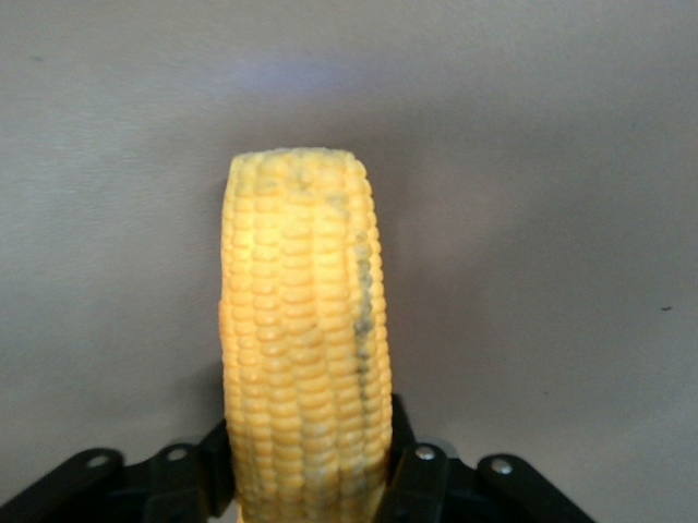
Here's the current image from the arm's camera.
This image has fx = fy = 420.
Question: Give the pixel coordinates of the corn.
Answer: column 305, row 317

